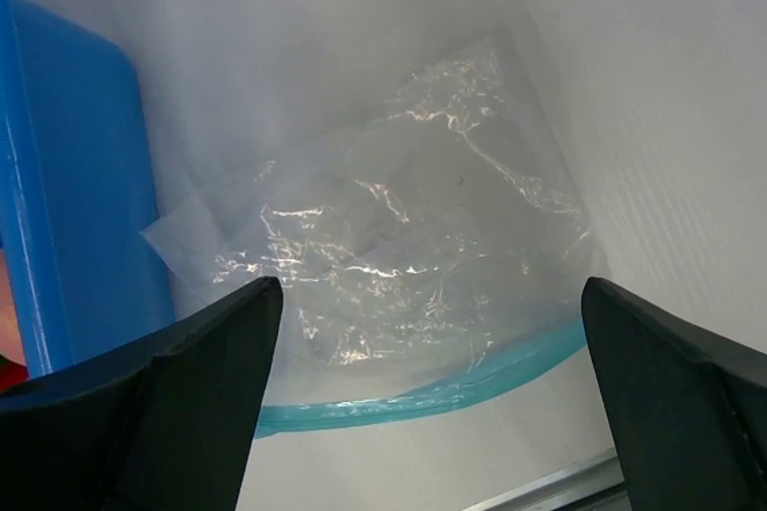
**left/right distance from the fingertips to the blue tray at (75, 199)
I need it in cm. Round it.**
Left: 16 cm.

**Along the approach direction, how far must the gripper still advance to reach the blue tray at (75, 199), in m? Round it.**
0.08 m.

